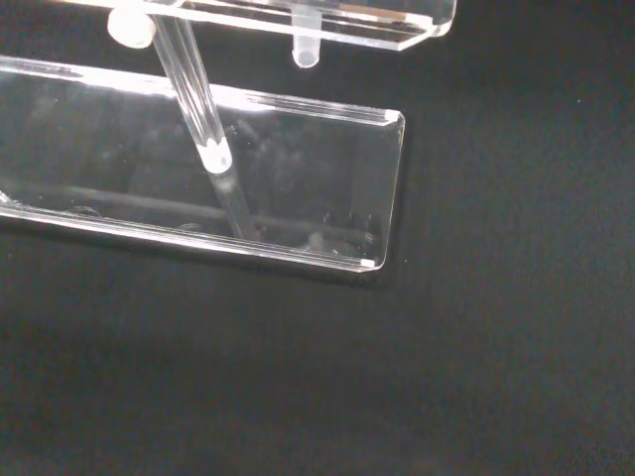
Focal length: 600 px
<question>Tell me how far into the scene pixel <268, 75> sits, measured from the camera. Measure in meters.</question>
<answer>About 0.363 m from the camera.</answer>
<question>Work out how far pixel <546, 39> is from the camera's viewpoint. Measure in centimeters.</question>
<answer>37.1 cm.</answer>
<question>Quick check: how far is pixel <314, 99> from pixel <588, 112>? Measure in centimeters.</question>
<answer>15.9 cm or so.</answer>
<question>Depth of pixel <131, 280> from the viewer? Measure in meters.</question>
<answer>The depth is 0.319 m.</answer>
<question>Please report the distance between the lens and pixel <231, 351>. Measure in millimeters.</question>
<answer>About 305 mm from the camera.</answer>
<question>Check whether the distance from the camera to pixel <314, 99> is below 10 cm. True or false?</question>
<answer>false</answer>
